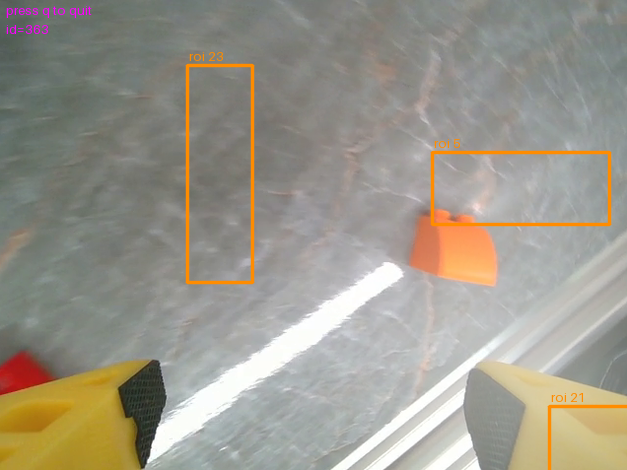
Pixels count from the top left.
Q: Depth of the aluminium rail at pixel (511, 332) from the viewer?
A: That's 236 millimeters.
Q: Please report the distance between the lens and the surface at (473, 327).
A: That's 230 millimeters.
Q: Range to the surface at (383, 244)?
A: It's about 211 millimeters away.
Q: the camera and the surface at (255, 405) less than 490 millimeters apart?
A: Yep
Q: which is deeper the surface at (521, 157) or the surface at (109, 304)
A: The surface at (521, 157), by depth.
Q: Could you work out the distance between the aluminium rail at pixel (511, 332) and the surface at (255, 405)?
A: ~158 millimeters
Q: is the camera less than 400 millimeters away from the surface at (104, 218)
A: Yep
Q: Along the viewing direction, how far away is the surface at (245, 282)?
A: It's about 194 millimeters away.
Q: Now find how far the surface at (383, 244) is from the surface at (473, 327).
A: Around 78 millimeters, point to point.
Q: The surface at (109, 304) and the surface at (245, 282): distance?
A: I'd say 64 millimeters.
